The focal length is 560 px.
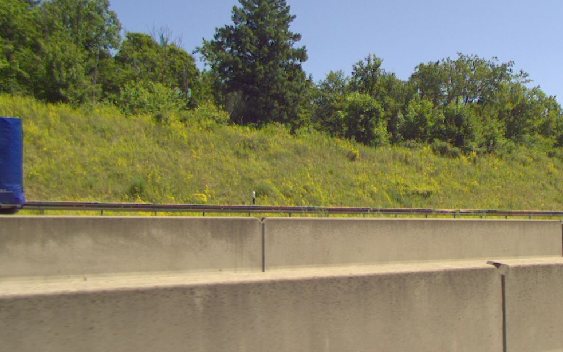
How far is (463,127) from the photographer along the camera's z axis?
46.0 m

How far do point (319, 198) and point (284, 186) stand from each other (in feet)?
6.84

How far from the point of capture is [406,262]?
8335mm

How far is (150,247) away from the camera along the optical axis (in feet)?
22.0

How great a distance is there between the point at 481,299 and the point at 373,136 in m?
39.6

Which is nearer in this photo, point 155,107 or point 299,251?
point 299,251

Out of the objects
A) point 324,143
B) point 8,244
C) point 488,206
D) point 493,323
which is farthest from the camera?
point 324,143

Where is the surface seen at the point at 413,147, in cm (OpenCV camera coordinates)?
(1061, -223, 4434)

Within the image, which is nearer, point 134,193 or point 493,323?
point 493,323

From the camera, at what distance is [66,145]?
51.4ft

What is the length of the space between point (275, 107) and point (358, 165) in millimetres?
36811

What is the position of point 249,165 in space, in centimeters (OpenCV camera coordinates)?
(-175, -52, 3219)

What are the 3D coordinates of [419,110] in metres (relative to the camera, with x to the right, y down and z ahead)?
(11.59, -5.29, 46.56)

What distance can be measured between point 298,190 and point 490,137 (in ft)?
83.4

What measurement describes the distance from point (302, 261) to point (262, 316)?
15.4 ft

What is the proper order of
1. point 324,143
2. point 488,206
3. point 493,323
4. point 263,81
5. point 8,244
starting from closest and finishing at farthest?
point 493,323
point 8,244
point 488,206
point 324,143
point 263,81

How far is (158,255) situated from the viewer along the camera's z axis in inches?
265

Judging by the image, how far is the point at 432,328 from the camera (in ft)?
11.1

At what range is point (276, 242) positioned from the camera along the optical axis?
24.3 ft

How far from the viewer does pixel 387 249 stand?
8204 mm

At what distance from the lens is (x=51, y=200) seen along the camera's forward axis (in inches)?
608

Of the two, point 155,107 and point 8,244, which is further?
point 155,107

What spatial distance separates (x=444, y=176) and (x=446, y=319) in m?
37.3
